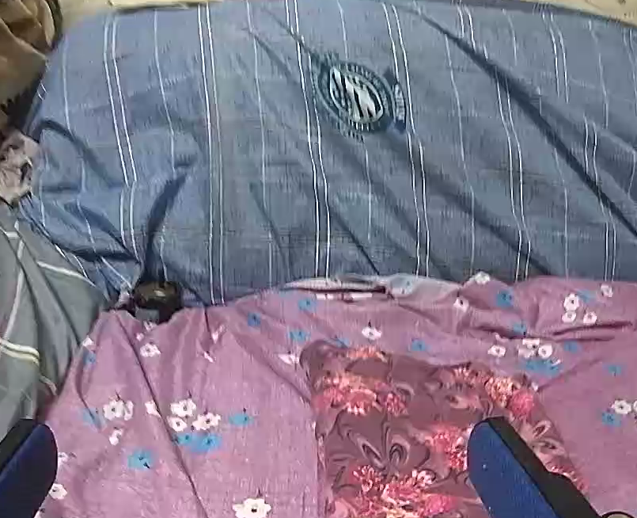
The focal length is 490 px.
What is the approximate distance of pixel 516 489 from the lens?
3.43 inches

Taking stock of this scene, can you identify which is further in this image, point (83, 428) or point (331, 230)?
point (331, 230)

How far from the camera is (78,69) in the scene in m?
0.662

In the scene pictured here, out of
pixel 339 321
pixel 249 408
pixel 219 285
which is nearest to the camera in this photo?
pixel 249 408

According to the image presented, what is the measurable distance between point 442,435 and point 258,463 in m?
0.156

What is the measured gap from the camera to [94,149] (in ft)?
2.162

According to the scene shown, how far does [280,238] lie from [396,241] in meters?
0.159

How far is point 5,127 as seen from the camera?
27.73 inches

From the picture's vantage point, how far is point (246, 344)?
21.76 inches

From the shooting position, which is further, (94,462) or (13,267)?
(13,267)

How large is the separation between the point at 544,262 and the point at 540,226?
5.2 centimetres

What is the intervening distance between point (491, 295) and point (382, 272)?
0.151m

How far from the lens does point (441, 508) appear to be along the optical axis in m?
0.299

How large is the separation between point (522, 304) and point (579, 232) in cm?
16.7

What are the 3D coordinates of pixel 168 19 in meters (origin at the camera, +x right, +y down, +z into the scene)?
(-0.229, -0.386, 0.684)

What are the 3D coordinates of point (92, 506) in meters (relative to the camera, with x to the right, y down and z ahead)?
(-0.177, 0.200, 0.325)

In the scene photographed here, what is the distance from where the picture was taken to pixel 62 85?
65.7 cm

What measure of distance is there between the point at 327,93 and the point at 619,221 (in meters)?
0.482

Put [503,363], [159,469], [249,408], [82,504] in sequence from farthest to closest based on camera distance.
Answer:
[503,363], [249,408], [159,469], [82,504]

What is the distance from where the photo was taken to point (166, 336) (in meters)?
0.562

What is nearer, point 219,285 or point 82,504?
point 82,504

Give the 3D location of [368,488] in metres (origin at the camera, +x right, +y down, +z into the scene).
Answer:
(0.037, 0.156, 0.308)

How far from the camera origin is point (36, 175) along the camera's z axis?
0.653 m
